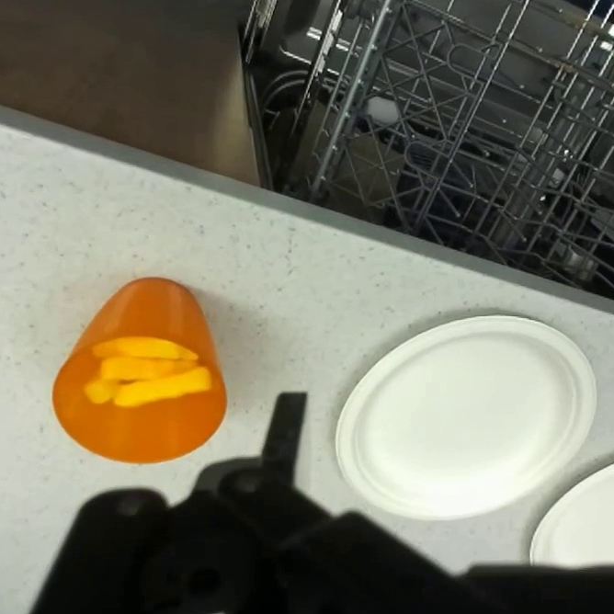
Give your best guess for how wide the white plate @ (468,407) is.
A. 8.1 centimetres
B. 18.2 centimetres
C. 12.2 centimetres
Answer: B
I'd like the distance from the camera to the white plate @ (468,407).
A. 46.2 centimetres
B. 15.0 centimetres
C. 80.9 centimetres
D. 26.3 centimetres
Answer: A
